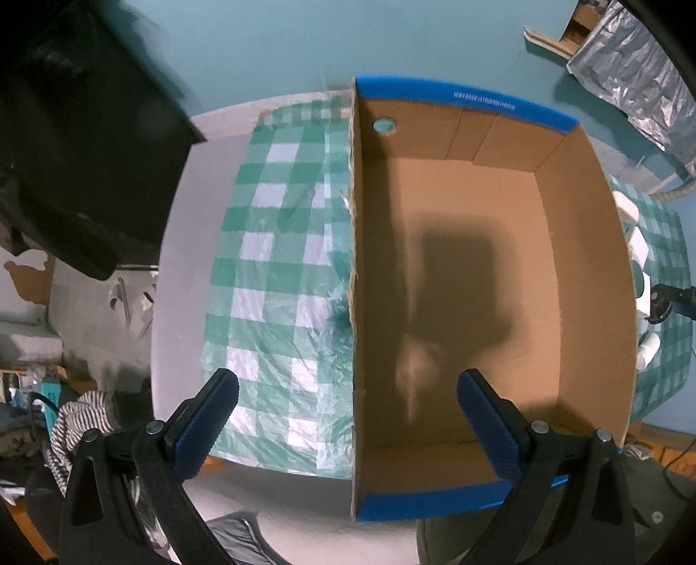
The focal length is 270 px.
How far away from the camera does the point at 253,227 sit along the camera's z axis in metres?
0.266

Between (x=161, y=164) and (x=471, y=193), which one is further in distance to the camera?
(x=161, y=164)

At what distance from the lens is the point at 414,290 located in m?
0.242

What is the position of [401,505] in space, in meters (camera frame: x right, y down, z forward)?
(0.034, 0.130, 0.122)

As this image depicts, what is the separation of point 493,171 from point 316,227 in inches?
8.51

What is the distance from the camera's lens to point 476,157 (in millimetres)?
245

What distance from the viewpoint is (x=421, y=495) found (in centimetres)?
13.1

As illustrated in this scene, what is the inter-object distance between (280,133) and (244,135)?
53mm

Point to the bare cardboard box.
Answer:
(587, 261)

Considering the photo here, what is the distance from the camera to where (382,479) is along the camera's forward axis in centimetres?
15.8

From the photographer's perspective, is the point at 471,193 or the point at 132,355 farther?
the point at 132,355

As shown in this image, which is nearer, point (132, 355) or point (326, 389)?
point (326, 389)

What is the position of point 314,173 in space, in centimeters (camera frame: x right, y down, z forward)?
(-3.5, -13.1, 27.0)

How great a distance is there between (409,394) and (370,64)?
77.3 cm

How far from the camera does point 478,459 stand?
0.173 meters

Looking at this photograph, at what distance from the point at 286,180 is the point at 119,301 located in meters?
1.397

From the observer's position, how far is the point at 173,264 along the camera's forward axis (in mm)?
268

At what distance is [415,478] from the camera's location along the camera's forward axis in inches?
6.09
